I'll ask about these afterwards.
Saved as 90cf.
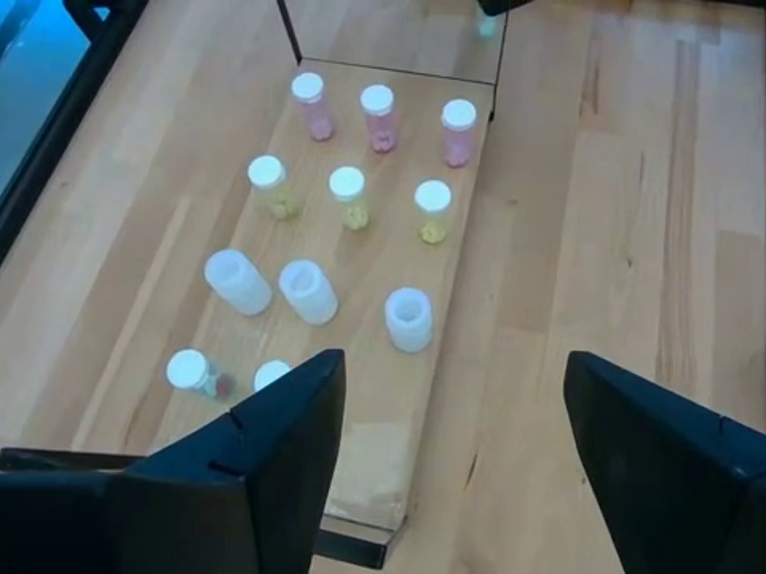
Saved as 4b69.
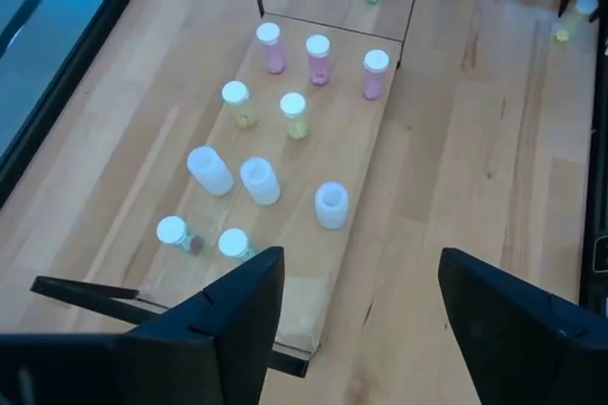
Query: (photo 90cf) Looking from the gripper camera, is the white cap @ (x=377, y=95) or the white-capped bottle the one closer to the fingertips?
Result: The white-capped bottle
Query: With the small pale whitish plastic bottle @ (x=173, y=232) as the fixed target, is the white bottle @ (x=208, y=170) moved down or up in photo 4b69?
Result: Down
